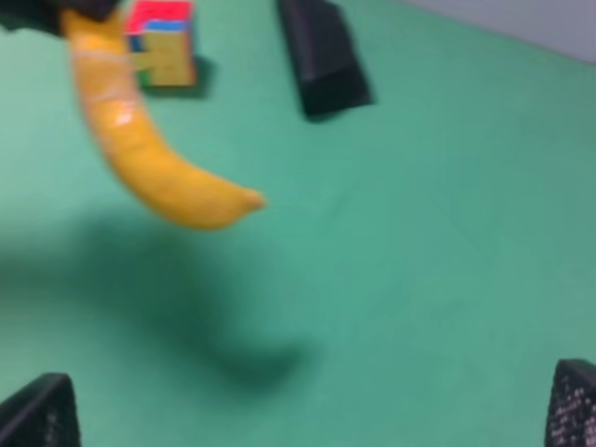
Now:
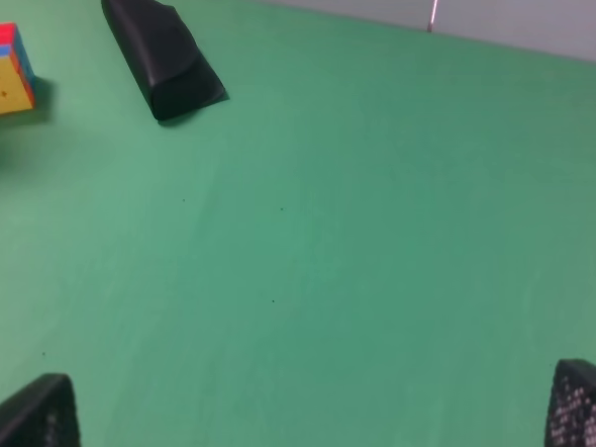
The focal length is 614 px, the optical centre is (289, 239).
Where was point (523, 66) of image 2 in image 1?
out of view
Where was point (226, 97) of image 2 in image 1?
[374, 101]
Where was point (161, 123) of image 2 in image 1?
[308, 117]
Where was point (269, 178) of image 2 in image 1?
[404, 188]
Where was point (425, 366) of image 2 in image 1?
[536, 413]
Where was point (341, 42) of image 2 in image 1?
[504, 64]
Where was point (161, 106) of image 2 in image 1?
[312, 101]
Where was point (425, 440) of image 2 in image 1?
out of view
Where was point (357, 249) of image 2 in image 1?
[483, 276]
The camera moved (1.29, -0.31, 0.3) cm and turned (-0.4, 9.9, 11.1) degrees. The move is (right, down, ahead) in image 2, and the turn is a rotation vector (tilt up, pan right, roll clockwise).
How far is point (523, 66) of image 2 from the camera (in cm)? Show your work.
Match in image 1: out of view, so can't triangulate
Estimated depth ≈ 60.4 cm
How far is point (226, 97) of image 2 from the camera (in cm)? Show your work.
Match in image 1: (374, 101)
Lens distortion: small
Without the rotation = (374, 101) rotated by (0.4, -9.9, -11.1) degrees = (240, 94)
Disparity in x = 240 − 226 = 14 px
Pixels from centre = 240 − 289 = -49 px
Depth = (focal length × move right − pixels from centre × move ahead) / disparity = (614 × 1.29 − (-49) × 0.3) / 14 = (792.06 − (-14.7)) / 14 = 806.76 / 14 = 57.6 cm
